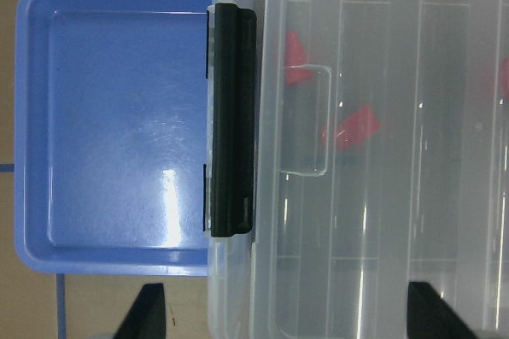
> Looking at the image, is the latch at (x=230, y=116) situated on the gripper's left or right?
left
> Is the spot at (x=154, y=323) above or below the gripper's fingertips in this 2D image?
below
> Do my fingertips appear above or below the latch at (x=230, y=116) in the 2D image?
below
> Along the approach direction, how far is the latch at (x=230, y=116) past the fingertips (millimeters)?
144 mm
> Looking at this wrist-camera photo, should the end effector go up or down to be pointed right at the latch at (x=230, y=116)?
up
